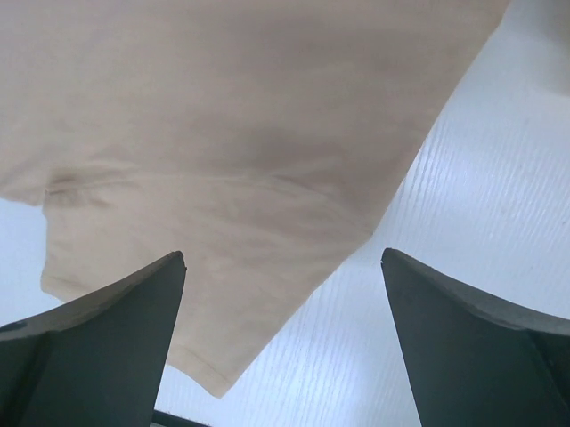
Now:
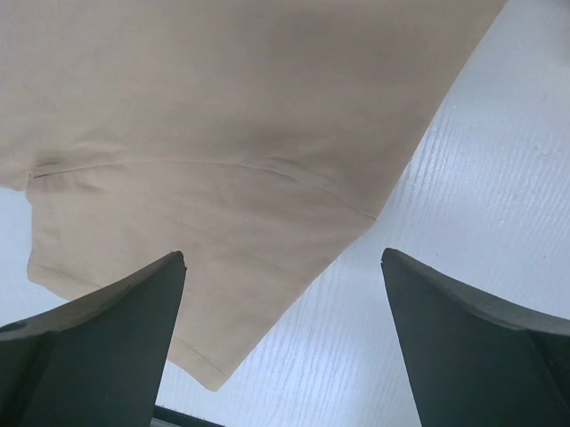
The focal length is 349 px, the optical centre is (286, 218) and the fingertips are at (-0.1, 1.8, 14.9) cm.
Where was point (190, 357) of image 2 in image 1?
[195, 364]
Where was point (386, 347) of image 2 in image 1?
[384, 353]
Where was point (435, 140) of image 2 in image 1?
[428, 159]
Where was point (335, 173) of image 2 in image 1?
[334, 189]
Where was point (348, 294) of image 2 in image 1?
[348, 301]
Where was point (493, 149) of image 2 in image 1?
[482, 168]
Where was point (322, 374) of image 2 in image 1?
[323, 380]
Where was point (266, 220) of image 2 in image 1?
[270, 233]
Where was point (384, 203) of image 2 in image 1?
[380, 218]
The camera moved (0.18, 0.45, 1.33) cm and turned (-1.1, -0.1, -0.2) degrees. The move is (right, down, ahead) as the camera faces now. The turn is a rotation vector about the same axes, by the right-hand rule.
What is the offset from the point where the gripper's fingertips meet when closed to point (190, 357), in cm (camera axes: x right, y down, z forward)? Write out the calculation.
In image 1: (195, 364)
Lens distortion: small
Without the rotation = (195, 364) rotated by (1.1, 0.1, 0.2) degrees = (196, 356)
Shift in x = 196 - 190 = 6 px, too small to triangulate
Estimated depth ≈ 26.8 cm
Right of the camera = (x - centre x) × depth / focal length = (190 - 286) × 26.8 / 349 = -7.4 cm
Down from the camera = (y - centre y) × depth / focal length = (357 - 218) × 26.8 / 349 = 10.7 cm
Offset = (right, down, depth) - fingertips = (-7.4, 10.7, 26.8) - (-0.1, 1.8, 14.9) = (-7.3, 8.9, 11.9) cm
Would the fingertips close on that exact spot? no
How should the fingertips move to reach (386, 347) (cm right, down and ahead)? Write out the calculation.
In image 1: (384, 353)
Lens distortion: small
Without the rotation = (384, 353) rotated by (1.1, 0.1, 0.2) degrees = (383, 346)
Shift in x = 383 - 386 = -3 px, too small to triangulate
Estimated depth ≈ 24.0 cm
Right of the camera = (x - centre x) × depth / focal length = (386 - 286) × 24.0 / 349 = 6.9 cm
Down from the camera = (y - centre y) × depth / focal length = (347 - 218) × 24.0 / 349 = 8.9 cm
Offset = (right, down, depth) - fingertips = (6.9, 8.9, 24.0) - (-0.1, 1.8, 14.9) = (7.0, 7.1, 9.1) cm
Would the fingertips close on that exact spot? no
